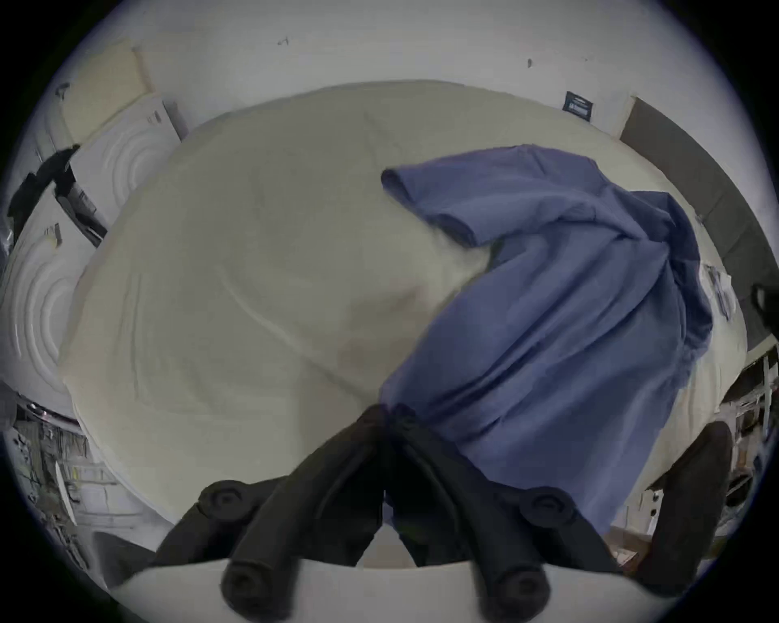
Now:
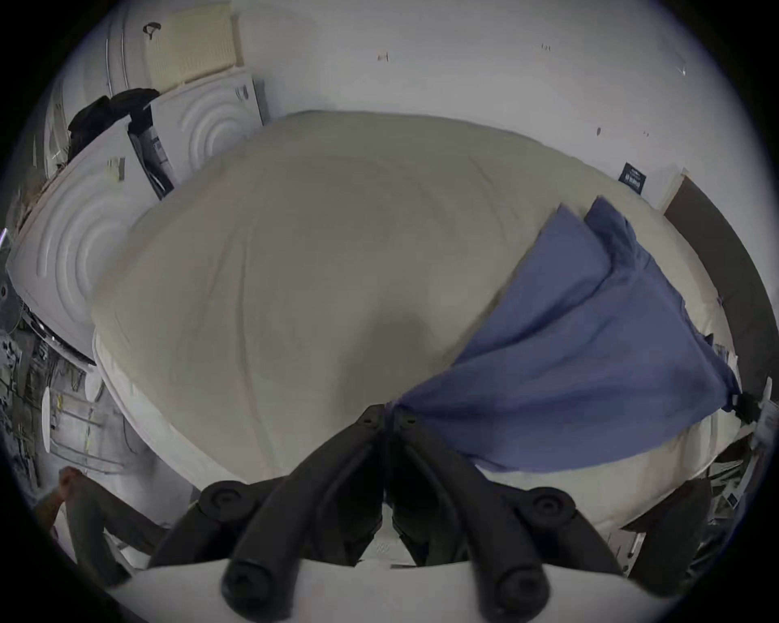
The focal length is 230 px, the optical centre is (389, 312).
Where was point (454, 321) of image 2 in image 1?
[291, 307]
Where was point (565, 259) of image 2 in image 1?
[465, 188]
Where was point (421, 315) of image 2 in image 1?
[257, 309]
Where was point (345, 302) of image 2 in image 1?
[196, 313]
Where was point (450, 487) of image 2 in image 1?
on the gripper
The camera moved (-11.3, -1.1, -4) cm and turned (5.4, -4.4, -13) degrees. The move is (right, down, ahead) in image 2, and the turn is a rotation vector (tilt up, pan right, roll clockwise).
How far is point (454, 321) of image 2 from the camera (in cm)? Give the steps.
In image 1: (291, 307)
Lens distortion: small
With the camera's turn undone = (291, 307) rotated by (-5.4, 4.4, 13) degrees = (312, 309)
Parallax in x = 312 - 454 = -142 px
Pixels from centre = 312 - 389 = -77 px
Depth = (focal length * move right - pixels from centre * move ahead) / parallax = (230 * (-11.3) - (-77) * (-4)) / (-142) = (-2599 - 308) / (-142) = -2907 / (-142) = 20.5 cm
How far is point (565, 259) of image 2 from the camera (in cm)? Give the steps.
In image 1: (465, 188)
Lens distortion: too large to triangulate
Depth by eye: about 22.7 cm
